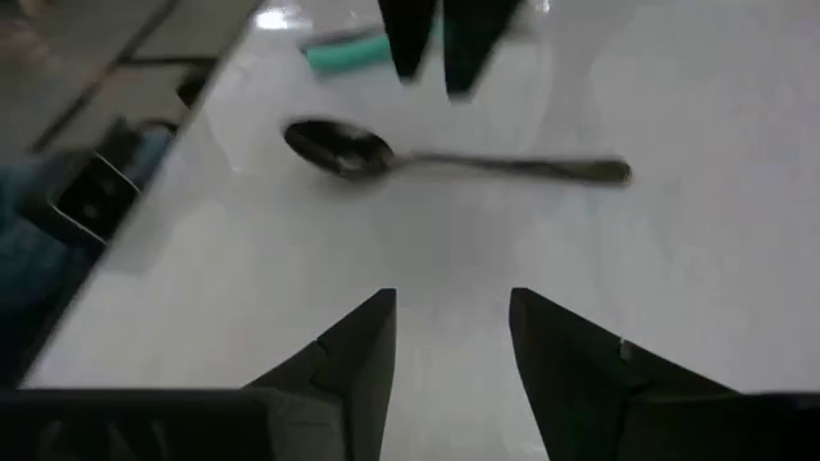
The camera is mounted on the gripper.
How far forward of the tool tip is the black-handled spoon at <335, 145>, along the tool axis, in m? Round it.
Approximately 0.15 m.
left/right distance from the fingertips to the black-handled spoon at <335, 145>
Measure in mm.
For the black-handled spoon at <335, 145>: 55 mm to the left.
